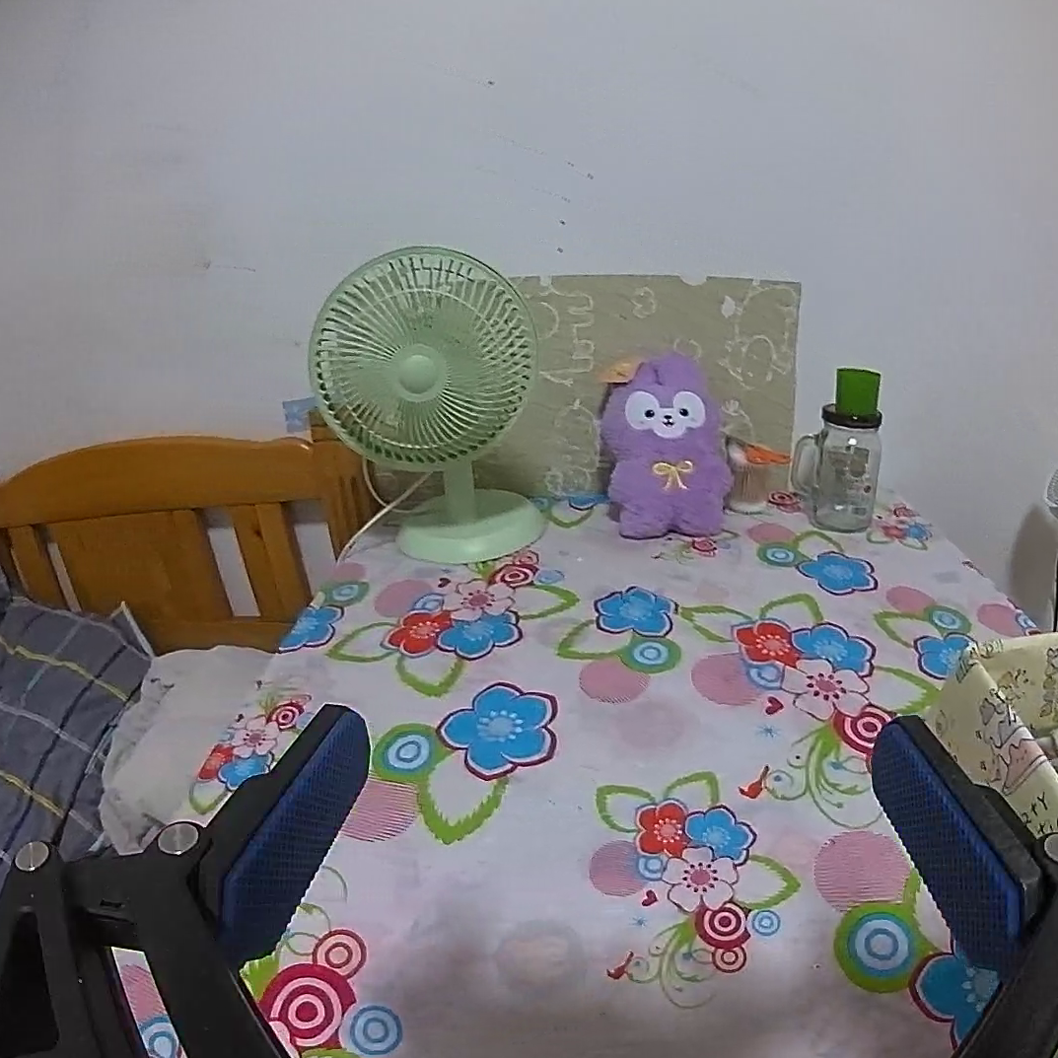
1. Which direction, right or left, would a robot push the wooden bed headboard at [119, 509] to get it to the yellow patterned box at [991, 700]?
right
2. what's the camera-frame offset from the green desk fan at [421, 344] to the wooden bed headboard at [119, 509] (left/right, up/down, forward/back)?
61.5 cm to the left, 12.3 cm down, 23.0 cm forward
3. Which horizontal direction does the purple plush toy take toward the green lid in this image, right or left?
right
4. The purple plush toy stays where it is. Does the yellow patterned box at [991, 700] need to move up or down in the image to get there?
up
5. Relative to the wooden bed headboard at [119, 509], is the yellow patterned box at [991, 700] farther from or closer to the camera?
closer
